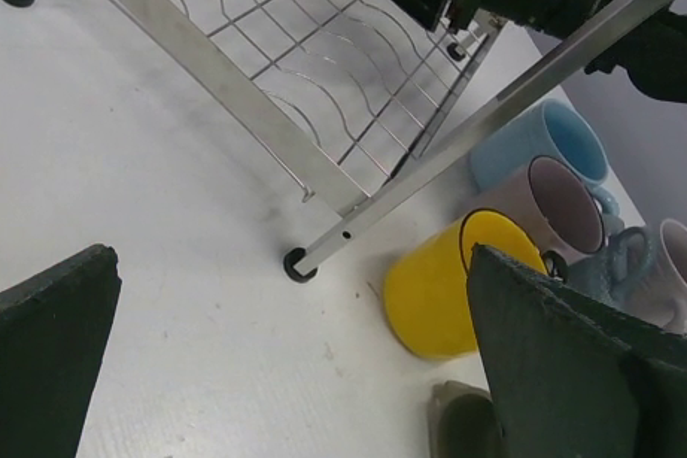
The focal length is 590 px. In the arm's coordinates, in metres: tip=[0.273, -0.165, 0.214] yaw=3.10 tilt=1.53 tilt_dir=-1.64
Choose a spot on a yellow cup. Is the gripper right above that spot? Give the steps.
Yellow cup: at (423, 290)
Spot straight below the gripper: (83, 424)
Error right in the image ≈ 0.190 m
Error up in the image ≈ 0.104 m
Image right, in the arm's axes = (cos(yaw), sin(yaw)) = (cos(3.10), sin(3.10)) = (-0.999, 0.042)
Image up, in the arm's axes = (-sin(yaw), cos(yaw)) = (-0.042, -0.999)
Move = error right · image right + error up · image up = 0.190 · (-0.999, 0.042) + 0.104 · (-0.042, -0.999) = (-0.194, -0.096) m
Goal = tip + move = (0.273, -0.165) + (-0.194, -0.096) = (0.079, -0.261) m
Length of the move = √((-0.194)² + (-0.096)²) = 0.216 m
Lined up (within 0.02 m)? 0.216 ≥ 0.02, so no
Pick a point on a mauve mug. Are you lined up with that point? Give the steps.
Mauve mug: at (543, 197)
Spot straight below the gripper: (83, 424)
Error right in the image ≈ 0.311 m
Error up in the image ≈ 0.209 m
Image right, in the arm's axes = (cos(yaw), sin(yaw)) = (cos(3.10), sin(3.10)) = (-0.999, 0.042)
Image up, in the arm's axes = (-sin(yaw), cos(yaw)) = (-0.042, -0.999)
Move = error right · image right + error up · image up = 0.311 · (-0.999, 0.042) + 0.209 · (-0.042, -0.999) = (-0.319, -0.196) m
Goal = tip + move = (0.273, -0.165) + (-0.319, -0.196) = (-0.046, -0.361) m
Length of the move = √((-0.319)² + (-0.196)²) = 0.374 m
Lined up (within 0.02 m)? 0.374 ≥ 0.02, so no
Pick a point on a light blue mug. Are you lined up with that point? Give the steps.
Light blue mug: at (517, 148)
Spot straight below the gripper: (83, 424)
Error right in the image ≈ 0.315 m
Error up in the image ≈ 0.274 m
Image right, in the arm's axes = (cos(yaw), sin(yaw)) = (cos(3.10), sin(3.10)) = (-0.999, 0.042)
Image up, in the arm's axes = (-sin(yaw), cos(yaw)) = (-0.042, -0.999)
Move = error right · image right + error up · image up = 0.315 · (-0.999, 0.042) + 0.274 · (-0.042, -0.999) = (-0.326, -0.260) m
Goal = tip + move = (0.273, -0.165) + (-0.326, -0.260) = (-0.053, -0.425) m
Length of the move = √((-0.326)² + (-0.260)²) = 0.417 m
Lined up (within 0.02 m)? 0.417 ≥ 0.02, so no
